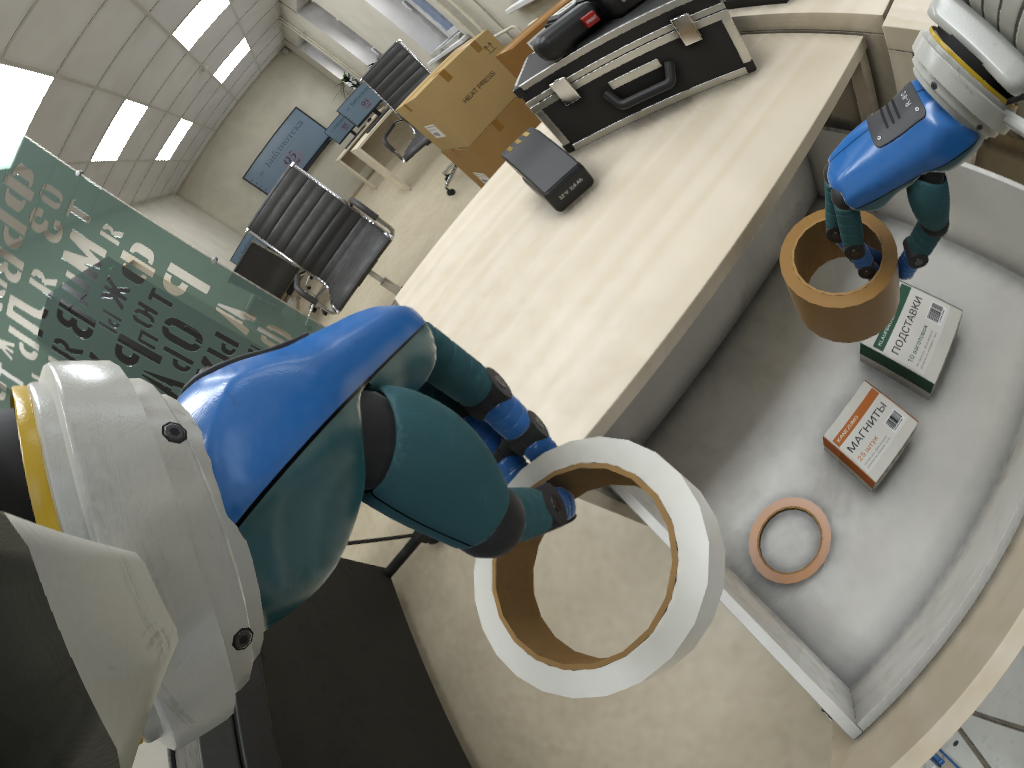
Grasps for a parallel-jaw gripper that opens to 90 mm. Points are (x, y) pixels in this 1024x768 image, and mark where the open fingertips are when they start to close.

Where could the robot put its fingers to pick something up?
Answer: [[804, 527], [830, 504]]

